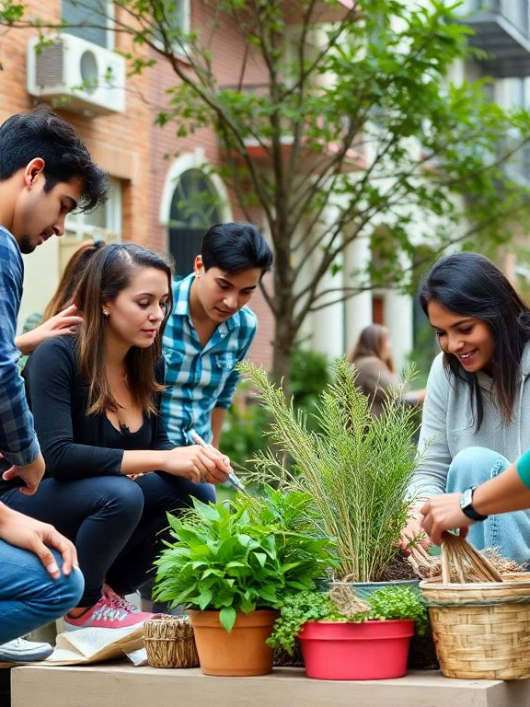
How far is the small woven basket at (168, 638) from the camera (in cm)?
386.9
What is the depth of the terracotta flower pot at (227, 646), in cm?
366.6
